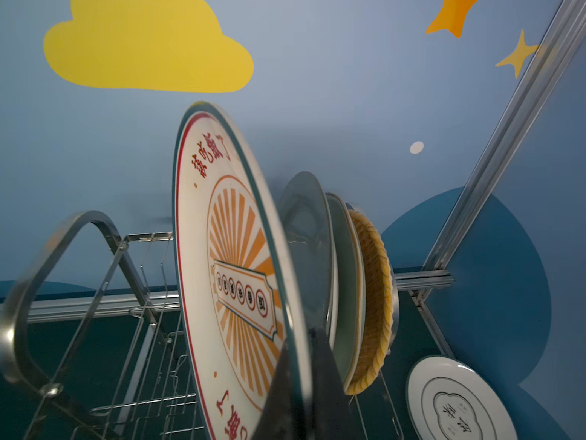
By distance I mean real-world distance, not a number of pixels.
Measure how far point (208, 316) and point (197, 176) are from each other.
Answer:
10.9 centimetres
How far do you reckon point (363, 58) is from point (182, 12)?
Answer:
25.1 centimetres
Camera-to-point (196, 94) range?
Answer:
36.2 centimetres
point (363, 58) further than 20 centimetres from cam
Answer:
yes
